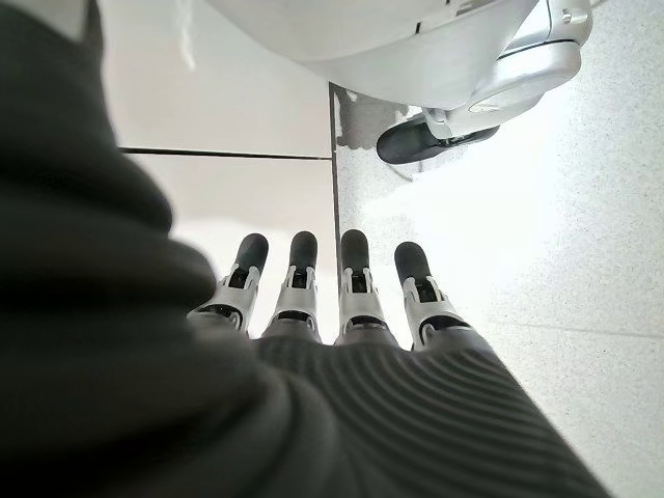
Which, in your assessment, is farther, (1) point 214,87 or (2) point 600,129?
(2) point 600,129

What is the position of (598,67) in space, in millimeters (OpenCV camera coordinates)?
(421, -237, 500)

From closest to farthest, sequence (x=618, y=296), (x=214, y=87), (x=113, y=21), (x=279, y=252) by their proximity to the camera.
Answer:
(x=113, y=21) → (x=214, y=87) → (x=279, y=252) → (x=618, y=296)

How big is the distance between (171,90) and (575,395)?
2.391 ft

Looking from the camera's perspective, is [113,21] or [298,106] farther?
[298,106]

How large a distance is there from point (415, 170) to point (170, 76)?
445mm

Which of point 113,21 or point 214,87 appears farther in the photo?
point 214,87

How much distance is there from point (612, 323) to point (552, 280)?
0.351 feet

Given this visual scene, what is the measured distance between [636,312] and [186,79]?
69.4 cm

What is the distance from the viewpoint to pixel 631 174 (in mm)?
497

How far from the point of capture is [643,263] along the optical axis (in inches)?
20.00

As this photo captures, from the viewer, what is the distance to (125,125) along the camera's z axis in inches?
7.68

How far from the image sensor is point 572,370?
1.833ft

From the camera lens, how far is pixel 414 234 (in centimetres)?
58.1

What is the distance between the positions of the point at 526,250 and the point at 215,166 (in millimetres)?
517

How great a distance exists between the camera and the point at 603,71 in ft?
1.64

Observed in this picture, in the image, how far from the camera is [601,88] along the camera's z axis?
501 mm

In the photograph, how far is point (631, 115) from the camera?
494 mm

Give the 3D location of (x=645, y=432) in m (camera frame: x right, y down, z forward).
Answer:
(0.536, 0.325, 0.540)

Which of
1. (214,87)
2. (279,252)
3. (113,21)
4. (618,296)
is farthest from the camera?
(618,296)

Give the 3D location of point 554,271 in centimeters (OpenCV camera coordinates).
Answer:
(39.0, 6.7, 54.1)

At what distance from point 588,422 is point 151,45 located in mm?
792

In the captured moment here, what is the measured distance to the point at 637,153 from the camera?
0.49 metres
